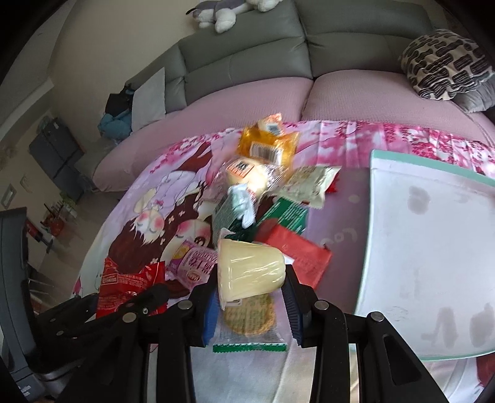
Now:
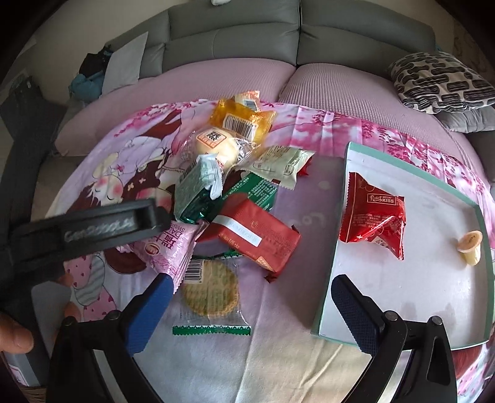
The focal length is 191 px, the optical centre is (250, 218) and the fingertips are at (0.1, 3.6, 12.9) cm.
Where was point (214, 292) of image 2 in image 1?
[252, 313]
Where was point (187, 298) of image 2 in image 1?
[227, 320]
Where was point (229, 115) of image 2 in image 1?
[254, 143]
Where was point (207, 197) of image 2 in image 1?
[240, 226]
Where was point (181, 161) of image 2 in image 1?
[216, 193]
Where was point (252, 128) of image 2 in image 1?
[278, 153]
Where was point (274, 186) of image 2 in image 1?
[304, 208]
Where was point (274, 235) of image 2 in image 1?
[306, 255]
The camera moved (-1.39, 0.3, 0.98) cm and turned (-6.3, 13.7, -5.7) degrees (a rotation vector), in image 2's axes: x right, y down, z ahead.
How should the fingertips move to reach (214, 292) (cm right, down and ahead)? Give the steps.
Match in image 1: (252, 313)
Lens distortion: too large to triangulate
Estimated depth ~ 14.7 cm
Right of the camera ~ -3.0 cm
Down from the camera ~ 6.1 cm
Offset = (right, down, depth) - fingertips = (-3.0, 6.1, 14.7) - (0.1, 3.6, 12.9) = (-3.1, 2.5, 1.8) cm
Between the fingers? no
